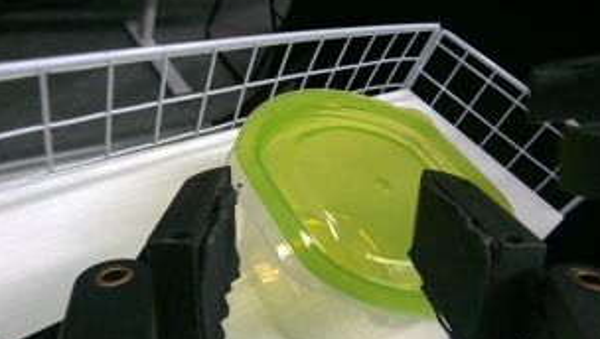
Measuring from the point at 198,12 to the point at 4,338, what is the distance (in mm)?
2183

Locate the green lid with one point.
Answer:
(352, 180)

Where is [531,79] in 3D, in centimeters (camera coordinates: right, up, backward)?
(9.7, 3.7, -18.3)

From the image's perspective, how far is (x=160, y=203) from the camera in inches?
7.66

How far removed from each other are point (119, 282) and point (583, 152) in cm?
14.1

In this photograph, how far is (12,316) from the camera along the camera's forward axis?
14.1 centimetres

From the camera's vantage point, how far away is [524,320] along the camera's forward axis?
75 millimetres

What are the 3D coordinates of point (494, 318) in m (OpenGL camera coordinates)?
(0.035, -0.027, -0.076)

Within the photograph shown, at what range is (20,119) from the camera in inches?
55.35

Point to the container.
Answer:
[332,239]

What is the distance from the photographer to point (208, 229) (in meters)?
0.077

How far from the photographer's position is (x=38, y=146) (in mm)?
1364

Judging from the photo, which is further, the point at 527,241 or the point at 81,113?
the point at 81,113

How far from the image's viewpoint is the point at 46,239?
0.537 ft

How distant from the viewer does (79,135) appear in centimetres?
147.0

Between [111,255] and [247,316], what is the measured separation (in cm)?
6.0

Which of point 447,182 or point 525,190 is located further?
point 525,190

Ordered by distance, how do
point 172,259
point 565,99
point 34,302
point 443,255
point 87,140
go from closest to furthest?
point 172,259
point 443,255
point 34,302
point 565,99
point 87,140

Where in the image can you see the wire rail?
[164,79]

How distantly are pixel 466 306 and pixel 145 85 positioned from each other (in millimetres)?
1857
